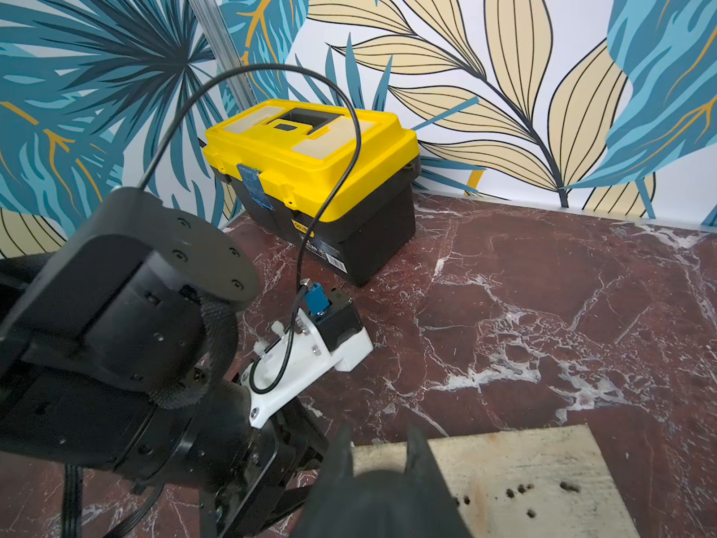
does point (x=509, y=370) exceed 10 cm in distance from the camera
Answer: yes
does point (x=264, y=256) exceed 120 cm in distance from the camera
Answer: no
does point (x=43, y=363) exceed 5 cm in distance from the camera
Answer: yes
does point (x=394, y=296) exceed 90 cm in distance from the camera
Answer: no
